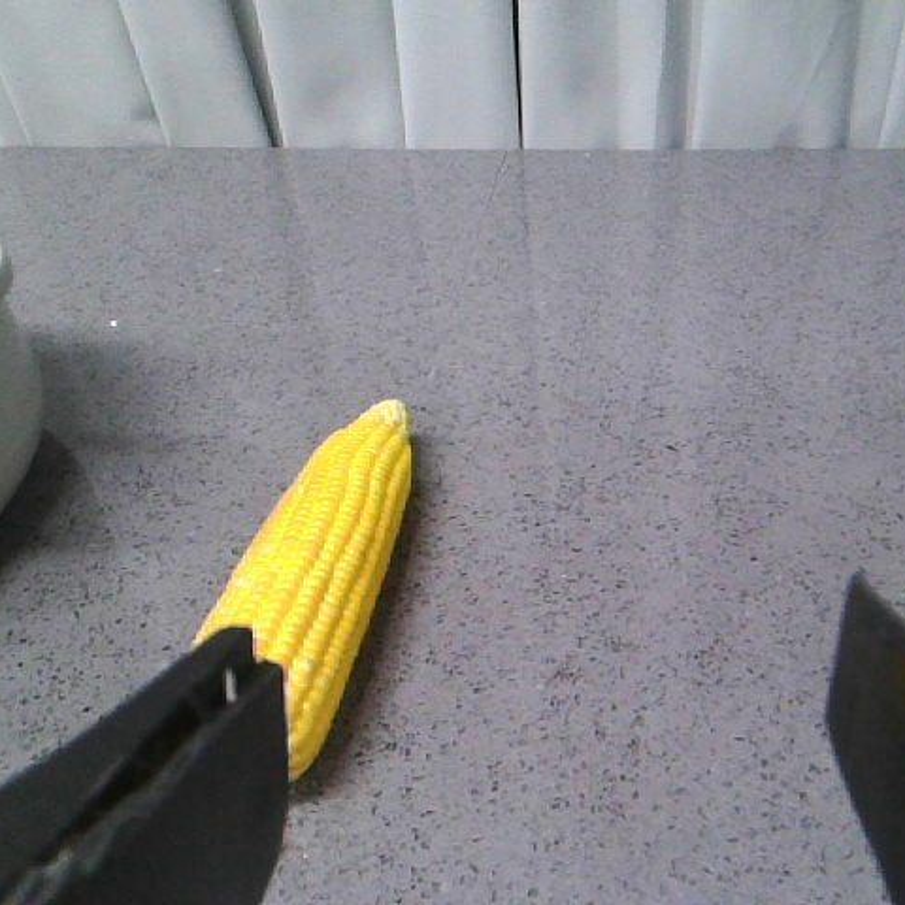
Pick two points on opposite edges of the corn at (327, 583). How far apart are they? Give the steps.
Actual size: about 4.7 cm
Edge pixels: (246, 554), (374, 600)
Size in the image = sqrt((374 - 246)^2 + (600 - 554)^2) = 136 px
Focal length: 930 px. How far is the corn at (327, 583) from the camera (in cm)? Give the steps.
Distance = focal length * actual size / size in the image = 930 * 4.7 / 136 = 32.1 cm
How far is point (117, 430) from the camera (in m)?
0.454
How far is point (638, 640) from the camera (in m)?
0.341
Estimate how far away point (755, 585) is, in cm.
36.0
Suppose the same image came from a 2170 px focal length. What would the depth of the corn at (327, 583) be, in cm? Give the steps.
Distance = focal length * actual size / size in the image = 2170 * 4.7 / 136 = 75.0 cm
